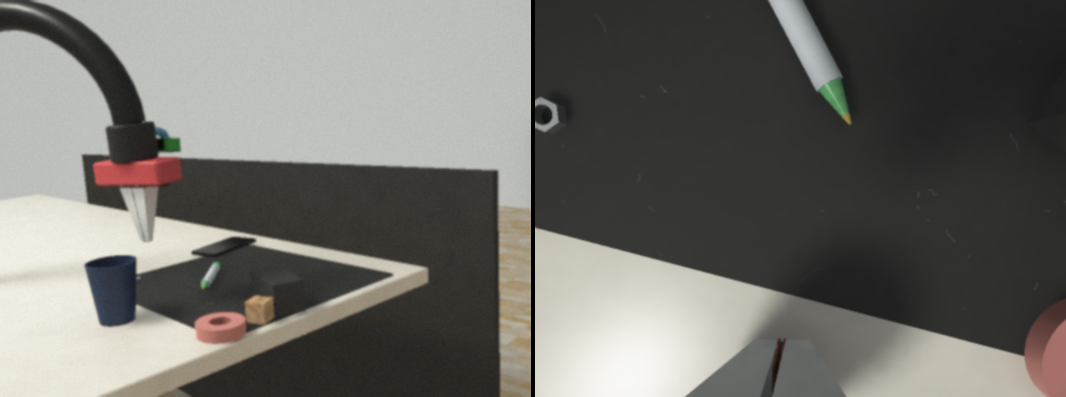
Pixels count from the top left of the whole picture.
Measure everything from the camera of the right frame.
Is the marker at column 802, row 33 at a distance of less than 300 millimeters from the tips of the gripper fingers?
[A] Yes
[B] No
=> [A] Yes
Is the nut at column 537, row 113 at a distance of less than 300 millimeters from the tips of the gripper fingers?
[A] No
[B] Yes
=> [B] Yes
